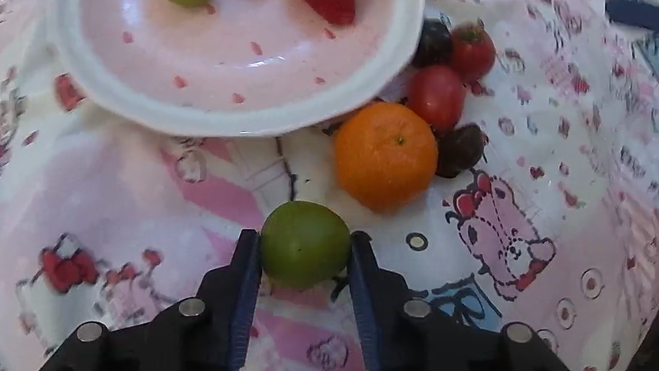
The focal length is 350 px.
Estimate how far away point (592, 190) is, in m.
0.146
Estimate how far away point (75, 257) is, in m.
0.112
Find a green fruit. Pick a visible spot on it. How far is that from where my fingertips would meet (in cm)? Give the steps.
Where the fingertips would meet: at (302, 245), depth: about 13.1 cm
Green fruit: at (305, 241), depth: about 10.4 cm
Forward = object depth - fingertip depth = 10.4 - 13.1 = -2.7 cm
Right of the fingertips: about 0.1 cm
Down from the fingertips: about -0.8 cm
Total distance = sqrt(forward^2 + right^2 + down^2) = sqrt((-2.7)^2 + 0.1^2 + (-0.8)^2) = 2.8 cm
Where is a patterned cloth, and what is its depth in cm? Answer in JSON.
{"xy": [14, 214], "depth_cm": 10.7}
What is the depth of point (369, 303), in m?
0.081
